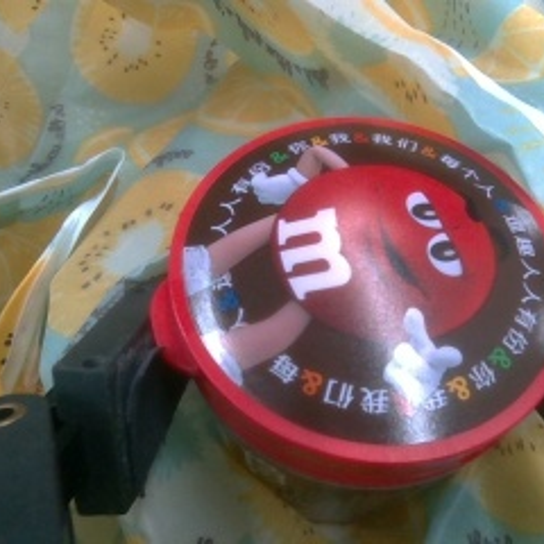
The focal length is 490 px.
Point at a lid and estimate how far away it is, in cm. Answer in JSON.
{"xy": [363, 311], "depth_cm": 6.3}
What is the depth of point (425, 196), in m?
0.073
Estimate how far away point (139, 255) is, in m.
0.109
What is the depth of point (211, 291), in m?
0.065
